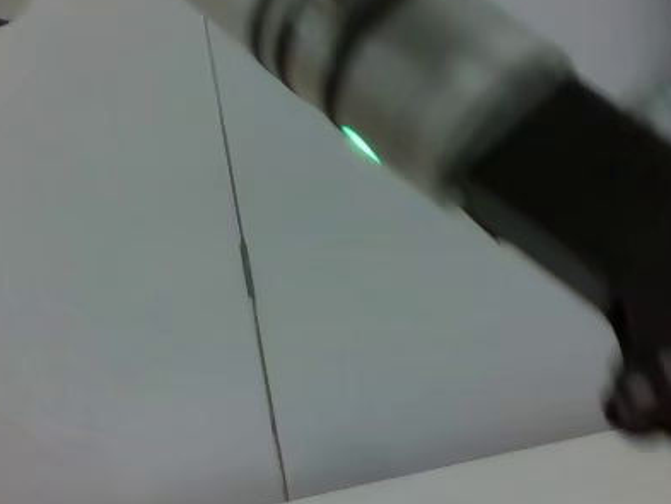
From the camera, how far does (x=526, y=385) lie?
2.785 ft

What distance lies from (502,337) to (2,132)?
0.420 m

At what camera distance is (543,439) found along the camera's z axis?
85.4cm

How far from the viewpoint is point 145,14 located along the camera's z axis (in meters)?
0.765

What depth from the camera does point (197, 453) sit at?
0.807 meters

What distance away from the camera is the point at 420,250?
2.703ft

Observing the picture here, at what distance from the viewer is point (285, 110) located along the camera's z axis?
2.598ft

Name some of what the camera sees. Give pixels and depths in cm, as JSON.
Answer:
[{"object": "pale wall", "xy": [77, 277], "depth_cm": 77.7}]

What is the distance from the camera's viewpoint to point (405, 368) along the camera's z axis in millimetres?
830

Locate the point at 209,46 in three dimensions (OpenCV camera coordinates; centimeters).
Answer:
(-9.5, -15.4, 77.6)

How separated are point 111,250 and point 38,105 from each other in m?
0.120

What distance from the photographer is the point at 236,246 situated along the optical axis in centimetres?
79.7

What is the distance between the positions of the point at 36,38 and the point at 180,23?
0.105m

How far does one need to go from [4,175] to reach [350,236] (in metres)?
0.266

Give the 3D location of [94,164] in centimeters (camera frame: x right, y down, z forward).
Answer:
(-18.1, -6.5, 77.0)
